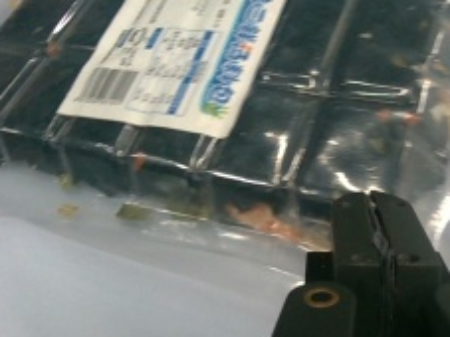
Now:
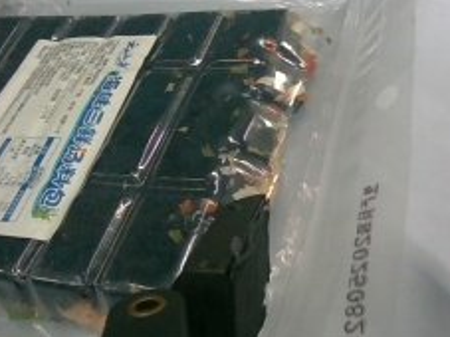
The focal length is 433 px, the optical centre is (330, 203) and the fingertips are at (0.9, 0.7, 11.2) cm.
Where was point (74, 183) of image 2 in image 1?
[243, 81]
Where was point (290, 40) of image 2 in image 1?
out of view
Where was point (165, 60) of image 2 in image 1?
out of view
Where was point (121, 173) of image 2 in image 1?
[298, 75]
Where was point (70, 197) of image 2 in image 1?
[241, 95]
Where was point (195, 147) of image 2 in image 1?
[383, 56]
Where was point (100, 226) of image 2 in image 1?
[283, 129]
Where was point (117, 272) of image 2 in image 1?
[314, 177]
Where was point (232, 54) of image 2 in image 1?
out of view
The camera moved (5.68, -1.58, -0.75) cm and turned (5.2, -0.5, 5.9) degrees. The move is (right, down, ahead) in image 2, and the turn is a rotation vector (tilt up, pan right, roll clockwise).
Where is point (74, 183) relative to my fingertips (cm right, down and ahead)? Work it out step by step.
Same point in image 1: (243, 81)
Lens distortion: small
Corrected for the turn = (243, 81) rotated by (-5.2, 0.5, -5.9) degrees = (239, 132)
Shift in x = 239 − 74 = 165 px
Pixels from centre = 239 − 330 = -91 px
Depth = (focal length × move right − pixels from centre × move ahead) / shift = (433 × 5.68 − (-91) × (-0.75)) / 165 = (2459.44 − 68.25) / 165 = 2391.19 / 165 = 14.5 cm
Right of the camera = (x − centre x) × depth / focal length = (74 − 330) × 14.5 / 433 = -8.6 cm
Down from the camera = (y − centre y) × depth / focal length = (183 − 203) × 14.5 / 433 = -0.7 cm
Offset = (right, down, depth) − fingertips = (-8.6, -0.7, 14.5) − (0.9, 0.7, 11.2) = (-9.5, -1.4, 3.3) cm
If I closed now, would that point be between the fingertips? no
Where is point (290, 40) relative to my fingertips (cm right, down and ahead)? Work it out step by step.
Same point in image 1: out of view, so can't triangulate
Estimated depth ≈ 16.7 cm
Right of the camera = (x − centre x) × depth / focal length = (290 − 330) × 16.7 / 433 = -1.5 cm
Down from the camera = (y − centre y) × depth / focal length = (40 − 203) × 16.7 / 433 = -6.3 cm
Offset = (right, down, depth) − fingertips = (-1.5, -6.3, 16.7) − (0.9, 0.7, 11.2) = (-2.4, -7.0, 5.5) cm
If I closed now, would that point be between the fingertips? no
